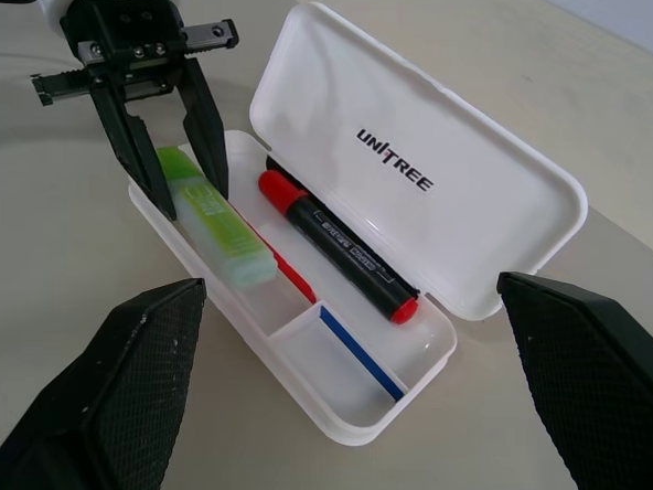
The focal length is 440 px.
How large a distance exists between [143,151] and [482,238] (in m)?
0.187

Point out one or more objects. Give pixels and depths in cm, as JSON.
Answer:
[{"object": "red marker", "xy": [335, 245], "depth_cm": 26.1}, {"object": "open case", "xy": [353, 386], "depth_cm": 21.9}]

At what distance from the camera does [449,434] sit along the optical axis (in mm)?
213

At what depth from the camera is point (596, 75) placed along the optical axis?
0.566 metres

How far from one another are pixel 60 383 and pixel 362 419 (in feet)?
0.558

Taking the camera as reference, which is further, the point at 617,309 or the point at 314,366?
the point at 314,366

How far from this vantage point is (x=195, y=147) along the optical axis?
0.250 meters

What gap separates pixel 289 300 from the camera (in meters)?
0.246

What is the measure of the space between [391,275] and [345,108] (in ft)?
0.351

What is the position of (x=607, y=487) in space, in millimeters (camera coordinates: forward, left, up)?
(66, -43, -37)

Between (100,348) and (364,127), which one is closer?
(100,348)

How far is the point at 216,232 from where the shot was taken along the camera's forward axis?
0.715 ft

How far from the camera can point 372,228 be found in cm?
28.4

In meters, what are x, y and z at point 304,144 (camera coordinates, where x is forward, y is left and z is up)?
(0.296, 0.015, 0.068)

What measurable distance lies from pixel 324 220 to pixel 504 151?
107mm

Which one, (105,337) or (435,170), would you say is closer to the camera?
(105,337)

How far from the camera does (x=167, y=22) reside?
0.721 ft

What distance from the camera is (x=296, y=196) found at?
276 mm
